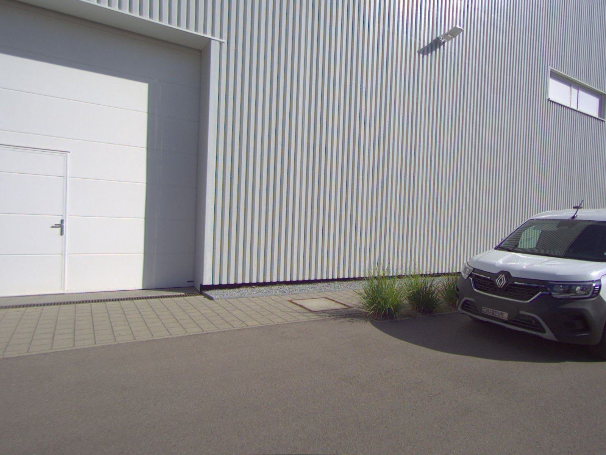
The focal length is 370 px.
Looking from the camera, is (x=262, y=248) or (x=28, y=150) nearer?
(x=28, y=150)

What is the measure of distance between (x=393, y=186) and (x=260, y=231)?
3667 mm

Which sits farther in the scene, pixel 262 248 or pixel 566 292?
pixel 262 248

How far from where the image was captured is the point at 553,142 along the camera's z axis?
12.9 metres

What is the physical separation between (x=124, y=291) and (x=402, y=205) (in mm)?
6437

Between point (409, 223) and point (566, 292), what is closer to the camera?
point (566, 292)

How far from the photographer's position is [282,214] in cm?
748

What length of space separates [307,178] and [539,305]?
473 cm

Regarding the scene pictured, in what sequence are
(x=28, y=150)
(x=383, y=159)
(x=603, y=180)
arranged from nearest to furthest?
(x=28, y=150)
(x=383, y=159)
(x=603, y=180)

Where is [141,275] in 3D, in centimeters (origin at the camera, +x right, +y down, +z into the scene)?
(-294, 83, 675)

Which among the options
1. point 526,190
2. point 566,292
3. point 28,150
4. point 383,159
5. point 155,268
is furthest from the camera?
point 526,190

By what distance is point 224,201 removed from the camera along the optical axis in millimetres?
6861

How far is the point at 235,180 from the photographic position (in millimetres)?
6948

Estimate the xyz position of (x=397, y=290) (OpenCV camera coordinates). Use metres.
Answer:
(1.46, 0.94, 5.78)

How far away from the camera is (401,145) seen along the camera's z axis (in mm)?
9220

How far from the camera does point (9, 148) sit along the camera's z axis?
225 inches

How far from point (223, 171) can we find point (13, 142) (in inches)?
126

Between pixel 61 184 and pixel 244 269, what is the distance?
3335mm

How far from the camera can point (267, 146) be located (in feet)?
23.9

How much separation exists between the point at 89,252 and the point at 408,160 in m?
7.25

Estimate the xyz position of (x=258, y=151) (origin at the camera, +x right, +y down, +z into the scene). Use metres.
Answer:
(-0.86, -1.40, 7.20)

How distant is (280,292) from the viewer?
272 inches

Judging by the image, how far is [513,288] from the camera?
4.59 metres
